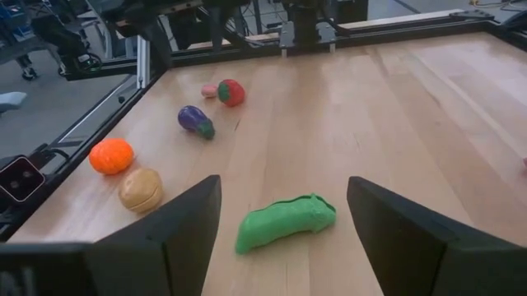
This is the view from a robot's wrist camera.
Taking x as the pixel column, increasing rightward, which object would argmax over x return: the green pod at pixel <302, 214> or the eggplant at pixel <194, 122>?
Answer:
the green pod
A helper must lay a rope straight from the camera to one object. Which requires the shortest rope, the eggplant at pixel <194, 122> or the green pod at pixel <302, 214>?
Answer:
the green pod
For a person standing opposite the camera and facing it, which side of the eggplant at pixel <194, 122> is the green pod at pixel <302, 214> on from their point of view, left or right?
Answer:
left
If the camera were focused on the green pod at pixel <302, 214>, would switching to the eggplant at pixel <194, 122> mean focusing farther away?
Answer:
yes
